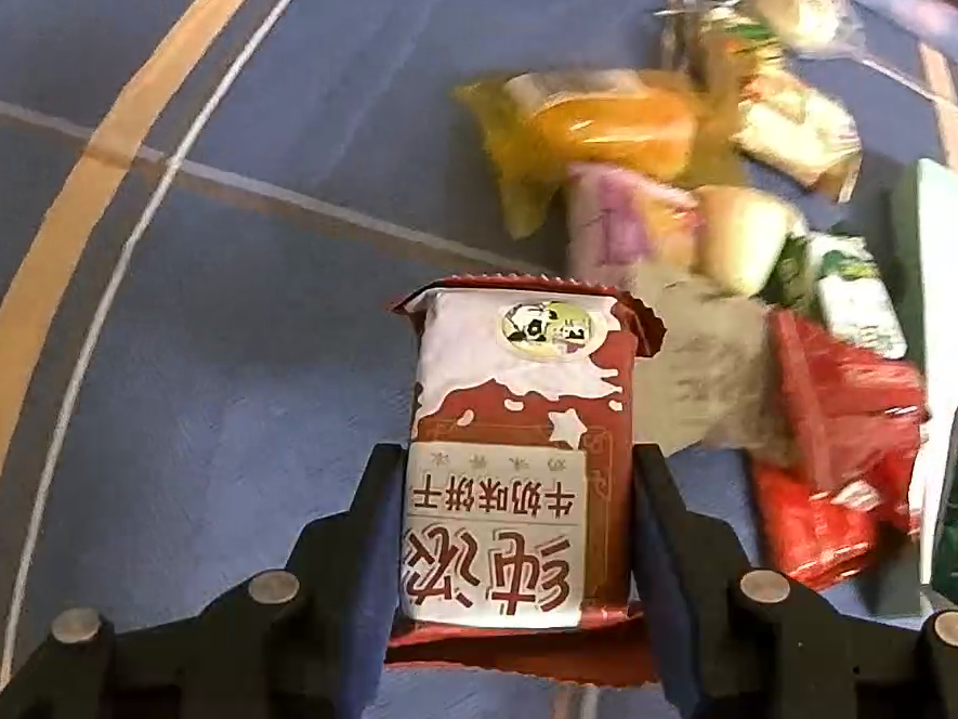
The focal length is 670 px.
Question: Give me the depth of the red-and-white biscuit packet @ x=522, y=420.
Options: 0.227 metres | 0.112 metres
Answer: 0.112 metres

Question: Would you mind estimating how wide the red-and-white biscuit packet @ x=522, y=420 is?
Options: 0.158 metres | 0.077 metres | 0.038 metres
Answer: 0.038 metres

